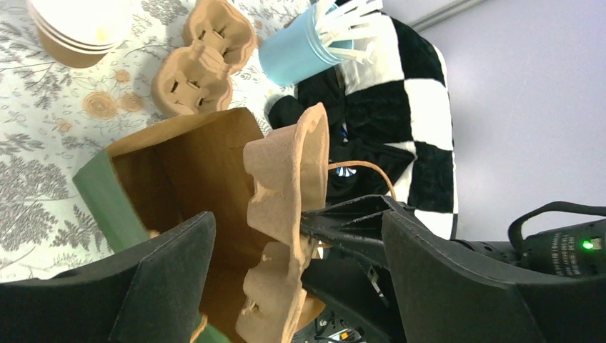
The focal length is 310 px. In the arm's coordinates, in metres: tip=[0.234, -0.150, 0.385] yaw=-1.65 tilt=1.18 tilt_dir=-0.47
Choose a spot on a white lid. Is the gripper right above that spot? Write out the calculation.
White lid: pixel (93, 21)
Going straight down, the gripper lands at: (117, 218)
Gap right in the image ≈ -0.066 m
Gap up in the image ≈ 0.207 m
Image right, in the arm's axes = (cos(yaw), sin(yaw)) = (cos(-1.65), sin(-1.65)) = (-0.079, -0.997)
Image up, in the arm's axes = (-sin(yaw), cos(yaw)) = (0.997, -0.079)
Move = gap right · image right + gap up · image up = -0.066 · (-0.079, -0.997) + 0.207 · (0.997, -0.079) = (0.212, 0.049) m
Goal = tip + move = (0.234, -0.150) + (0.212, 0.049) = (0.446, -0.101) m
Distance to move = √(0.212² + 0.049²) = 0.218 m
Lined up (within 0.02 m)? 0.218 ≥ 0.02, so no
